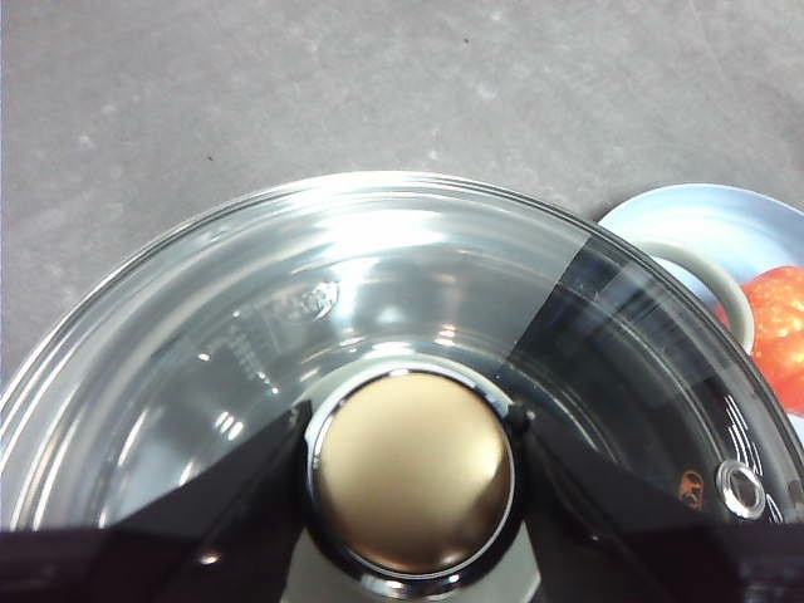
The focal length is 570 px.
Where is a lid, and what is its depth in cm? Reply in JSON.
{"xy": [308, 285], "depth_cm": 18.2}
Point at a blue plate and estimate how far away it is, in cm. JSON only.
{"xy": [746, 231], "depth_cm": 36.4}
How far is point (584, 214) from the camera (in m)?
0.375
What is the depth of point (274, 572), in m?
0.099
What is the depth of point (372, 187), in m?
0.182
